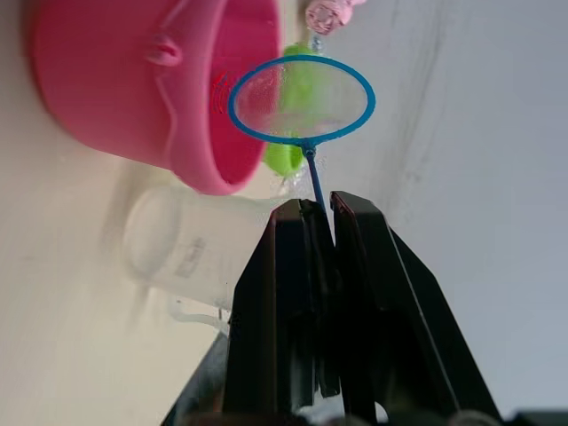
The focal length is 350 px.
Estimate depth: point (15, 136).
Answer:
Looks like 164 mm.
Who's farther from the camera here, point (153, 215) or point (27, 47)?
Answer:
Probably point (153, 215).
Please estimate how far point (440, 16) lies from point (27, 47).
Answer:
The distance is about 727 mm.
